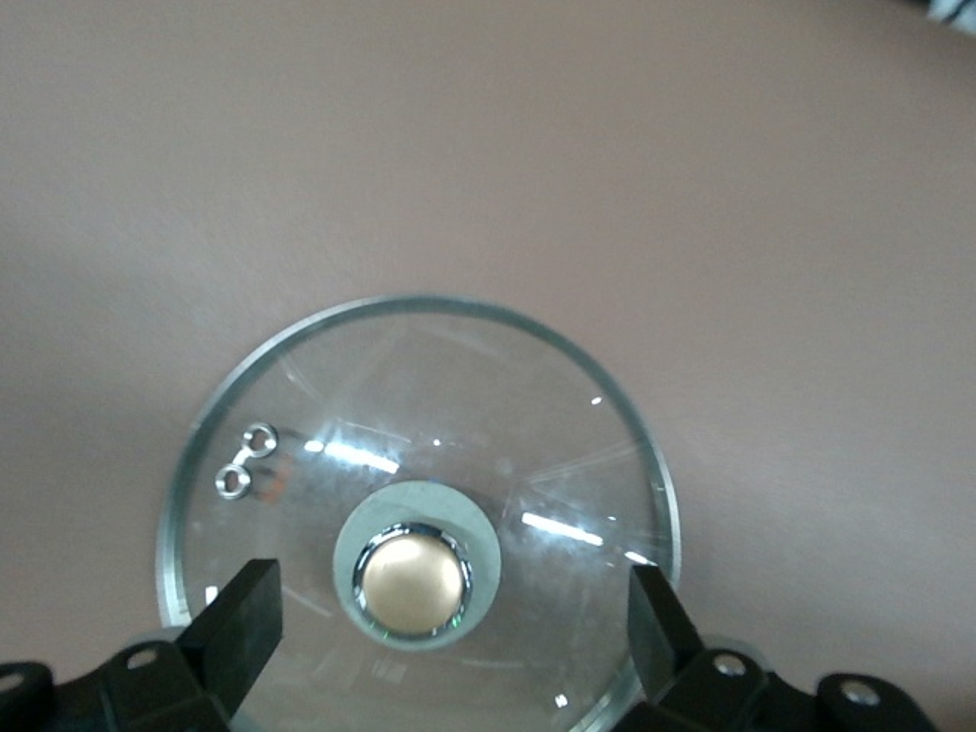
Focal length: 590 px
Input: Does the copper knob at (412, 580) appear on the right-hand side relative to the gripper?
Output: no
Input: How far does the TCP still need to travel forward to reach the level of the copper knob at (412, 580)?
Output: Still 50 mm.
